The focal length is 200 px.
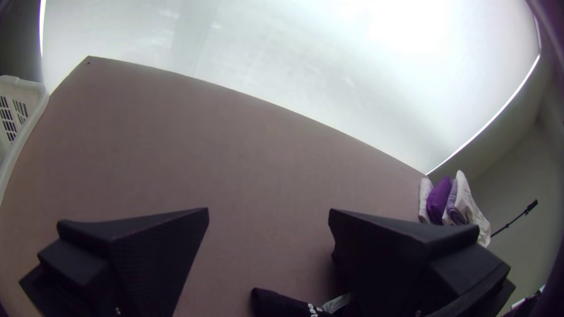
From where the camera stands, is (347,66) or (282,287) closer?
(282,287)

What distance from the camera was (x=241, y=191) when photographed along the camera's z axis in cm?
25.9

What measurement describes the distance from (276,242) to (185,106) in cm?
24.2

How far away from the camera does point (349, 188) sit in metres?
0.37

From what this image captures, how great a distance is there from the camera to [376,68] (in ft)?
1.54

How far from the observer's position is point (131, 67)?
0.29m

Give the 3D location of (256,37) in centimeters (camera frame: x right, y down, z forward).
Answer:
(-2.6, -28.4, 40.0)

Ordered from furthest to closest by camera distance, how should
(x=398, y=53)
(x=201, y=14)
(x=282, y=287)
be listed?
(x=398, y=53) > (x=201, y=14) > (x=282, y=287)

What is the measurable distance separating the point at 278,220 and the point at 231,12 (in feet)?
1.37

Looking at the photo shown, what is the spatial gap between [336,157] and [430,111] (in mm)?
561

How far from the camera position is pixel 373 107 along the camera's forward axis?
0.58 m

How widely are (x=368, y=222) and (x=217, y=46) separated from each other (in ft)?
1.54

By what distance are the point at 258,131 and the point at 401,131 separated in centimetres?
63.8

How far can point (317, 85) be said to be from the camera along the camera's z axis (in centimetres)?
51.4

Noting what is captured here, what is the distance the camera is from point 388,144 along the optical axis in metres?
0.72

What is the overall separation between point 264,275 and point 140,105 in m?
0.29

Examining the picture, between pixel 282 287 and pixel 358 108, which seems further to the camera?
pixel 358 108

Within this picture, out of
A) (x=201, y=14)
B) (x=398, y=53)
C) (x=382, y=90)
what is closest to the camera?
(x=201, y=14)

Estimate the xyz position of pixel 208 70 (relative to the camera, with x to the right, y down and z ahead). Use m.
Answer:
(-0.145, -0.226, 0.449)

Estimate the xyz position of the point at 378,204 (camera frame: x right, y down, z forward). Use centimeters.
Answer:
(24.0, 9.2, 38.8)

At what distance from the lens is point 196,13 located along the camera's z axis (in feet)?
1.09

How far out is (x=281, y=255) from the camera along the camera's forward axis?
231mm

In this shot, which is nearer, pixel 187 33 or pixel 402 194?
pixel 187 33
